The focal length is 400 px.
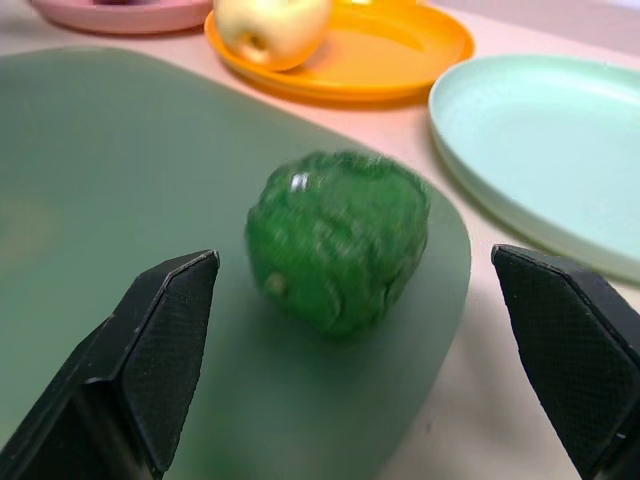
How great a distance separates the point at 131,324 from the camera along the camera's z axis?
63mm

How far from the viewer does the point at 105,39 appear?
0.301m

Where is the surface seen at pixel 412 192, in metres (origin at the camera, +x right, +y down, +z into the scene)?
(0.030, -0.014, 0.121)

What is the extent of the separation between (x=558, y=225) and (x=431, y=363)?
0.081m

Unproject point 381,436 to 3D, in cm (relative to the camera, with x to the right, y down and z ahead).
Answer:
(1.9, 5.7, 11.3)

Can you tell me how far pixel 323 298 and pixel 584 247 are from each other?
0.119 metres

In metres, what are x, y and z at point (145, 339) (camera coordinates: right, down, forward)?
(-0.027, 0.016, 0.062)

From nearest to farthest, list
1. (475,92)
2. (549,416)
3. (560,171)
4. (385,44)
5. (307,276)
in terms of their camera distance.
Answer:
(549,416) < (307,276) < (560,171) < (475,92) < (385,44)

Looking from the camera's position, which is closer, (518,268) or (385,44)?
(518,268)

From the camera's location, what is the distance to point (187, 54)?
0.294 meters

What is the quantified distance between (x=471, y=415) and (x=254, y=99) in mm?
209

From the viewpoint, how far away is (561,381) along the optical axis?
0.073 metres

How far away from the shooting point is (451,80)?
25.3 centimetres

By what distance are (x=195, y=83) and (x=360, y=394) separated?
222 millimetres

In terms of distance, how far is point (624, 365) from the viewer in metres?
0.060

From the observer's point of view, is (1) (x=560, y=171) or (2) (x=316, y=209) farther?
(1) (x=560, y=171)

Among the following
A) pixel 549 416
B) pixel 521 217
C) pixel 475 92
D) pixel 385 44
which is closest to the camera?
pixel 549 416

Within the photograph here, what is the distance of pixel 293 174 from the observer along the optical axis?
0.119 meters

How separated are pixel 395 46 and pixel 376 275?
27.3 cm

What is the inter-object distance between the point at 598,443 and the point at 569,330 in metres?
0.018

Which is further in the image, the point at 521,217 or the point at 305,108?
the point at 305,108

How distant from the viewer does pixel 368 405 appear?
0.119m

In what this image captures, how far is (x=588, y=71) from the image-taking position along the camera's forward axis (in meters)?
0.271
